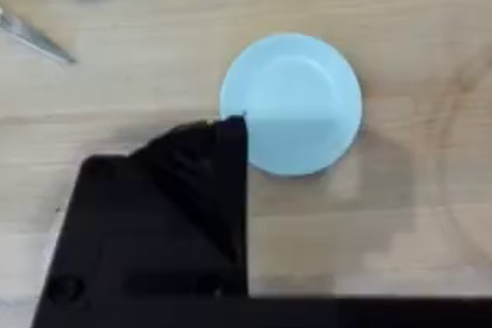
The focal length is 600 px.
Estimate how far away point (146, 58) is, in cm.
48.9
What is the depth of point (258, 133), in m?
0.480
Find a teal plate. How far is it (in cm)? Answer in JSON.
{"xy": [291, 82], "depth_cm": 48.7}
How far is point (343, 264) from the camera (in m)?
0.475
